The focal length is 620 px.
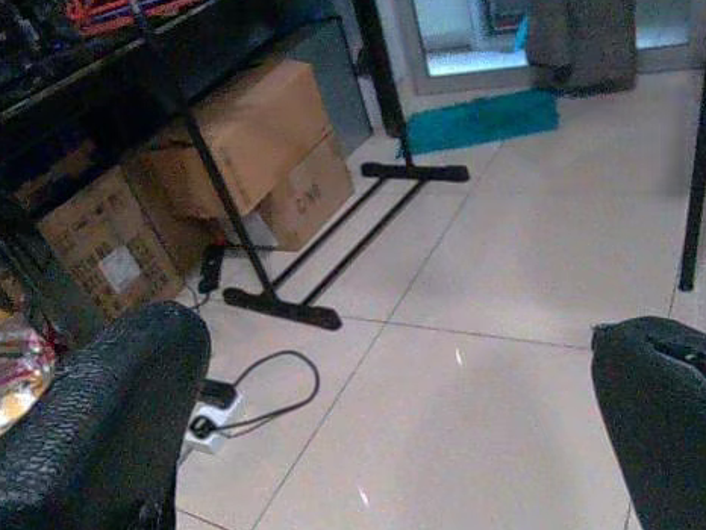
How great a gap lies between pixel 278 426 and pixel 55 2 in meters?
0.961

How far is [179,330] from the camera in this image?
8.5 centimetres

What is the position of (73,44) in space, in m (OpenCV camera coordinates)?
(-0.551, -0.434, 1.231)

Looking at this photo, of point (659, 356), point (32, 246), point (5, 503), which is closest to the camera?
point (5, 503)

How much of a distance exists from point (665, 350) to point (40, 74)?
4.098 ft

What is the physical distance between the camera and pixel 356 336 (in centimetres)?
134.8

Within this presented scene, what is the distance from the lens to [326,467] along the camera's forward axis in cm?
109.8

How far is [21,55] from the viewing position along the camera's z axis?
4.209ft

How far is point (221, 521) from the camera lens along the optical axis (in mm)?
1069

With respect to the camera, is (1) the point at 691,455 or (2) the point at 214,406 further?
(2) the point at 214,406

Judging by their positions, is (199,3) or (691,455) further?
(199,3)

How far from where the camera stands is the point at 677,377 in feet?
0.254

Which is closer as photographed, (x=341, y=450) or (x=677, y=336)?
(x=677, y=336)

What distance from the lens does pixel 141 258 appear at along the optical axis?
1.589 metres

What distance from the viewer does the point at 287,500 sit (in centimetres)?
106.6

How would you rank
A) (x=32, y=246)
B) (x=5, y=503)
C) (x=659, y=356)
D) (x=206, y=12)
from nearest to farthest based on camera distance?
1. (x=5, y=503)
2. (x=659, y=356)
3. (x=32, y=246)
4. (x=206, y=12)

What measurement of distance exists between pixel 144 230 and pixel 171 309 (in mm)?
1586

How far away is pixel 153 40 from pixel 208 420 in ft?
2.375

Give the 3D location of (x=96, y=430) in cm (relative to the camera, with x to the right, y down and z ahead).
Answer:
(-2.8, 1.8, 6.5)

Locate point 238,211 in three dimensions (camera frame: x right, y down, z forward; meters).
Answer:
(-0.271, -0.126, 1.477)

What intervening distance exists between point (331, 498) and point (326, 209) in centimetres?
89.2

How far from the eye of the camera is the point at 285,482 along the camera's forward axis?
3.595ft

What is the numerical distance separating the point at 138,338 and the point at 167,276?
64.68 inches
